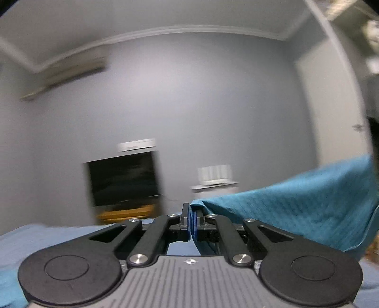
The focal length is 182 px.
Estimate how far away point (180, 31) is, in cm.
201.7
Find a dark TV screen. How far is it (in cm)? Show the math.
Position in the image: (123, 179)
Edge pixels: (120, 156), (127, 201)
Span in pixels = sqrt((127 - 120)^2 + (201 - 156)^2) = 46 px
Physical span ≈ 45.8 cm
Distance from the camera = focal length * physical span / span in pixels = 182 * 45.8 / 46 = 181.2 cm
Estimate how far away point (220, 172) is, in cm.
193.3
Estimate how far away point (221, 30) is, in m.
2.04
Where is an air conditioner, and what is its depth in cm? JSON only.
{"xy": [63, 78], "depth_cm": 185.9}
